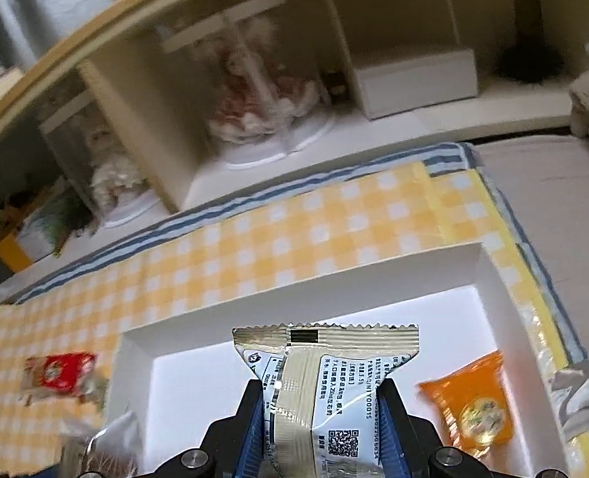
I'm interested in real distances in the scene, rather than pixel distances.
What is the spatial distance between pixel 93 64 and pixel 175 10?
0.398 feet

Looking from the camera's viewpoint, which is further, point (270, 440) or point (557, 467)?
point (557, 467)

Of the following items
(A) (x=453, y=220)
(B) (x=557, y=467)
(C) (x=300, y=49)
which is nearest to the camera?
(B) (x=557, y=467)

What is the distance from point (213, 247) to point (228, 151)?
19.0 centimetres

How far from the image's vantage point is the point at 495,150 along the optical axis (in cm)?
38.4

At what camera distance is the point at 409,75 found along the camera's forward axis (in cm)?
44.0

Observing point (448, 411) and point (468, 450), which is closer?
point (468, 450)

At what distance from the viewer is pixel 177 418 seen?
27.1 centimetres

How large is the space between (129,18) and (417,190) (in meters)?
0.358

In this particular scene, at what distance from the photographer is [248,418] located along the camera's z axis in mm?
84

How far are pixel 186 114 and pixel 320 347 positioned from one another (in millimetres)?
509

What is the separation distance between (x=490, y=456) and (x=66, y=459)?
27.3 cm

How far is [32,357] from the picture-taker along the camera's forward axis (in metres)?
0.397

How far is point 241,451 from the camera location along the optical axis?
2.84 inches

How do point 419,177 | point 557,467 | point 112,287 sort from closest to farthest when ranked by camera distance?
point 557,467 < point 419,177 < point 112,287

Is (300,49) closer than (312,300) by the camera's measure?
No

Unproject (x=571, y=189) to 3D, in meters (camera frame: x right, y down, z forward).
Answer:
(0.305, -0.070, 0.312)

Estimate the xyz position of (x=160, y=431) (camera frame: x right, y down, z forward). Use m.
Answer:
(-0.122, 0.164, 0.267)

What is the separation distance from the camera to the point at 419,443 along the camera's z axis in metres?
0.071

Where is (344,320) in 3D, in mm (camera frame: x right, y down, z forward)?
(40, 65, 281)

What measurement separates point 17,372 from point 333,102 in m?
0.642

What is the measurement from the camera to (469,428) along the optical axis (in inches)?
6.68

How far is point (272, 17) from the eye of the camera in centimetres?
40.1
